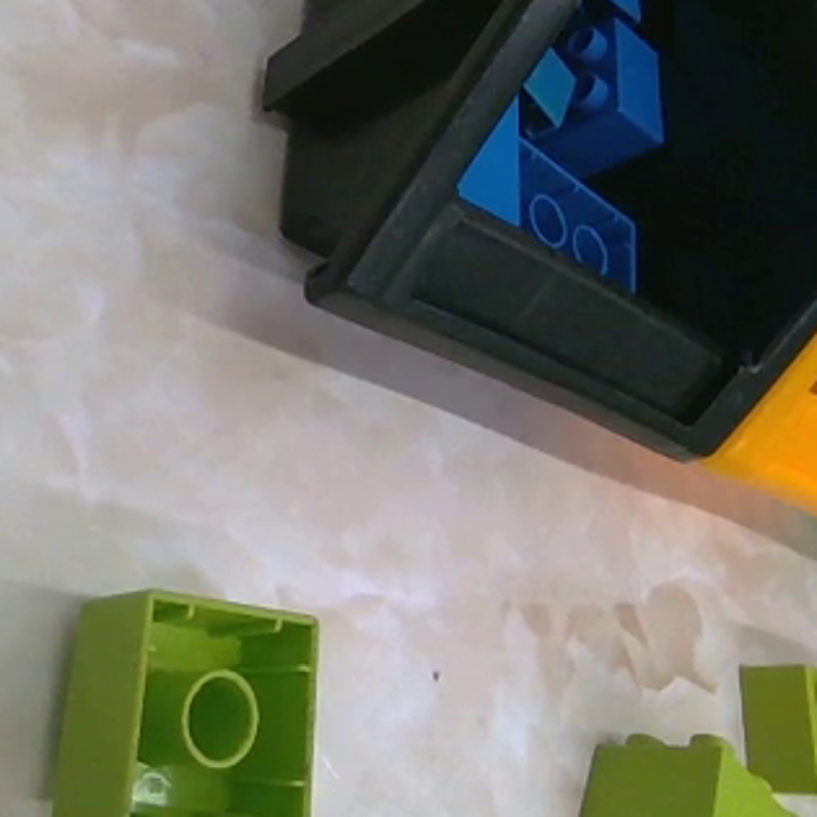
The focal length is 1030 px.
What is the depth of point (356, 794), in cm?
18.3
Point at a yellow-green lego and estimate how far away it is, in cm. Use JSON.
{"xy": [794, 701], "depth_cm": 26.8}
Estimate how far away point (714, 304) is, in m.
0.24
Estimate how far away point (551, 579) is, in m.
0.24
